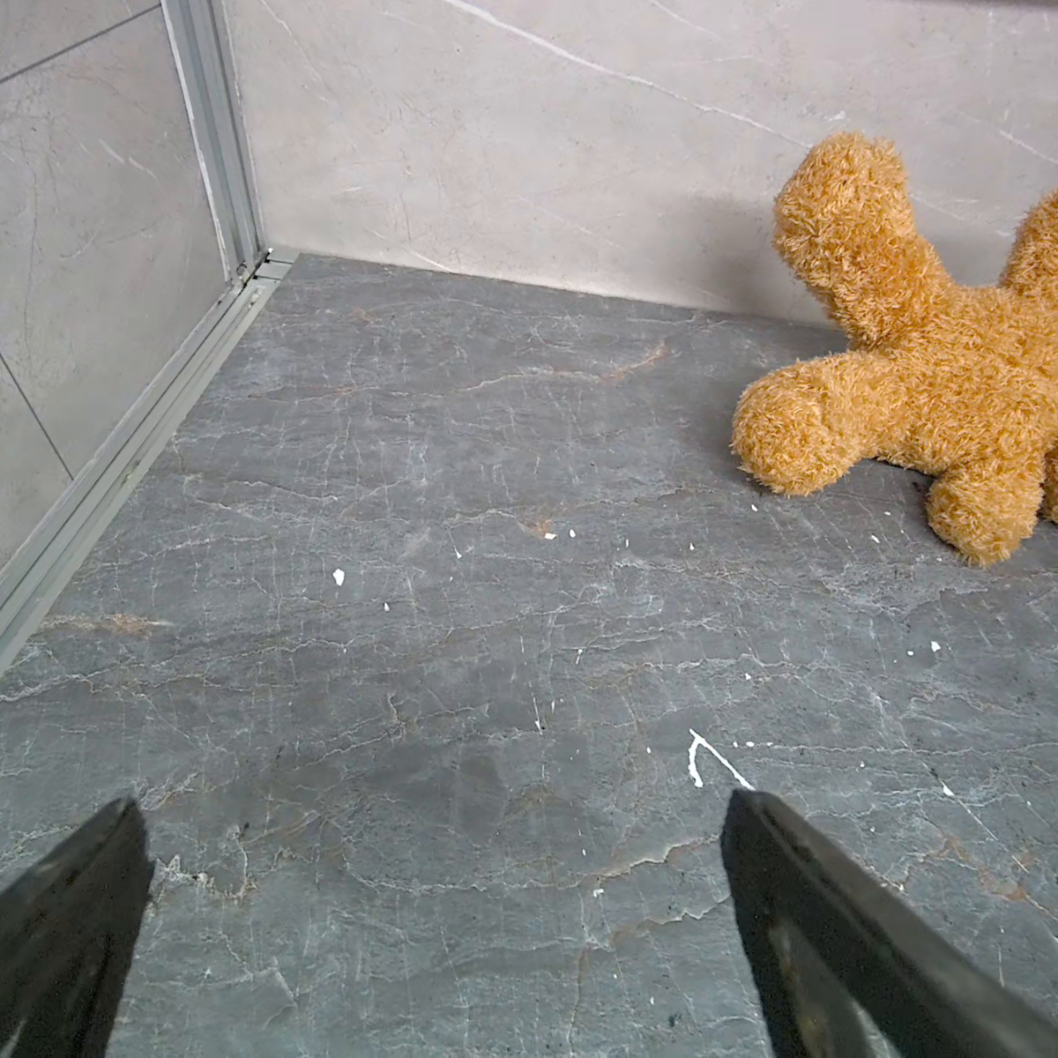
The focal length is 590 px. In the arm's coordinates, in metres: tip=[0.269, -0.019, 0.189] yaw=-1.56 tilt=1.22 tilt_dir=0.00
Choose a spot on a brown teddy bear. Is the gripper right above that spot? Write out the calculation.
Brown teddy bear: at (957, 383)
Going straight down, the gripper lands at: (429, 984)
Error right in the picture: about 0.316 m
Error up in the picture: about 0.266 m
Picture right, in the arm's axes = (cos(yaw), sin(yaw)) = (cos(-1.56), sin(-1.56)) = (0.011, -1.000)
Picture up, in the arm's axes = (-sin(yaw), cos(yaw)) = (1.000, 0.011)
Move = error right * picture right + error up * picture up = 0.316 * (0.011, -1.000) + 0.266 * (1.000, 0.011) = (0.269, -0.313) m
New position = tip + move = (0.269, -0.019) + (0.269, -0.313) = (0.538, -0.332) m
Length of the move = sqrt(0.269^2 + (-0.313)^2) = 0.413 m
Lined up (within 0.02 m)? 0.413 >= 0.02, so no
